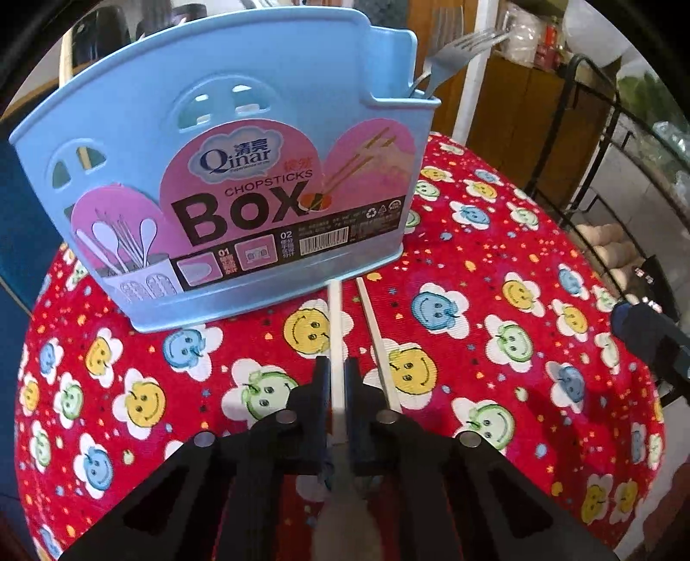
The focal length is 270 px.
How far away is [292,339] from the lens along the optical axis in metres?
0.137

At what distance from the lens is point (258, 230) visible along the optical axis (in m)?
0.109

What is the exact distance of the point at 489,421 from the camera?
0.111 meters

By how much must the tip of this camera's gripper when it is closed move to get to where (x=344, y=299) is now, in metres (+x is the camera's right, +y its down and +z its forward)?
(0.003, -0.032, 0.023)

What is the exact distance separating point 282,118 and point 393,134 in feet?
0.160

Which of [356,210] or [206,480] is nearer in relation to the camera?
[206,480]

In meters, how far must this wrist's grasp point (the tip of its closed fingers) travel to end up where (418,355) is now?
0.042

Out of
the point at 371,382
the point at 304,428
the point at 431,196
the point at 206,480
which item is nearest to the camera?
the point at 206,480

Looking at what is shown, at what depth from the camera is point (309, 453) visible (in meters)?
0.066

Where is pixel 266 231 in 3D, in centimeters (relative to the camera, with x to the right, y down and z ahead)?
(-3.2, -2.8, 11.2)

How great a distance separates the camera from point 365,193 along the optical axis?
0.388 feet

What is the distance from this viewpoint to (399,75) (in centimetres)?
10.8

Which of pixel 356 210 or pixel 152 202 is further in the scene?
pixel 356 210

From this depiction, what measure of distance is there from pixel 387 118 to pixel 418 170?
0.140 feet

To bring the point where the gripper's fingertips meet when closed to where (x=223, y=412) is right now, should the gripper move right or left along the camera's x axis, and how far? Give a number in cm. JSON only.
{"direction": "left", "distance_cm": 5.6}

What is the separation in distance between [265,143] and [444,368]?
13.1cm

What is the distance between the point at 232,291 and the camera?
0.131 m

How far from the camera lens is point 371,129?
0.298ft

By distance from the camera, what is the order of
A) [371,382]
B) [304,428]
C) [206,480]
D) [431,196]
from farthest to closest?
[431,196] → [371,382] → [304,428] → [206,480]

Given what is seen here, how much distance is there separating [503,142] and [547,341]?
100.9 centimetres

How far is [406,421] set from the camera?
0.077 metres

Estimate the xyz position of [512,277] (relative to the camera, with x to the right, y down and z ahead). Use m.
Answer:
(0.130, -0.013, 0.170)

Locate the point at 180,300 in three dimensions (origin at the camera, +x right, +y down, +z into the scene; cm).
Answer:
(-8.4, 0.2, 12.3)

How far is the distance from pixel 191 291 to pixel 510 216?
0.900ft

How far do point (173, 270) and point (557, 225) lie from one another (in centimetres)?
35.0

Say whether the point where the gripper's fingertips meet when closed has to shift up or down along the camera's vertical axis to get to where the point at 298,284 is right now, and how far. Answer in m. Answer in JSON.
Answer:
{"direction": "up", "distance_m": 0.041}

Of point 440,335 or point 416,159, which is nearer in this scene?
point 416,159
